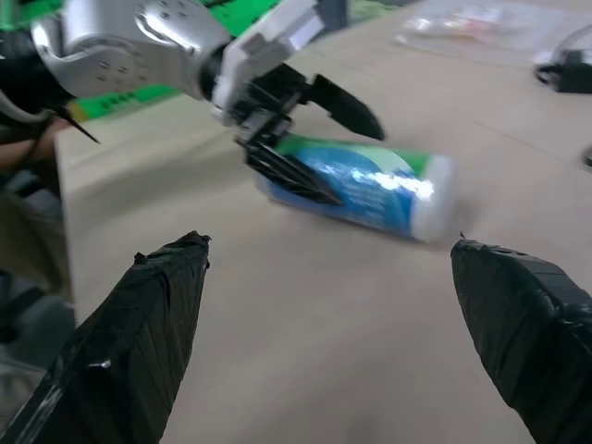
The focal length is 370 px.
Question: Let me know the depth of the spot at pixel column 411, row 259. Answer in cm. No need to be exact.
Answer: The camera is 24 cm from the spot at pixel column 411, row 259.

Question: Let me know the depth of the spot at pixel column 176, row 297. Answer in cm. No need to be exact.
Answer: The camera is 8 cm from the spot at pixel column 176, row 297.

Question: Let me know the depth of the spot at pixel column 196, row 250. Answer in cm. No need to be exact.
Answer: The camera is 9 cm from the spot at pixel column 196, row 250.

Question: Let me know the depth of the spot at pixel column 154, row 325. Answer in cm. No need to be exact.
Answer: The camera is 7 cm from the spot at pixel column 154, row 325.

Question: Let me know the depth of the spot at pixel column 363, row 218. Answer in cm. No need to be exact.
Answer: The camera is 25 cm from the spot at pixel column 363, row 218.

Question: Let me know the depth of the spot at pixel column 417, row 171. Answer in cm. No need to be exact.
Answer: The camera is 23 cm from the spot at pixel column 417, row 171.

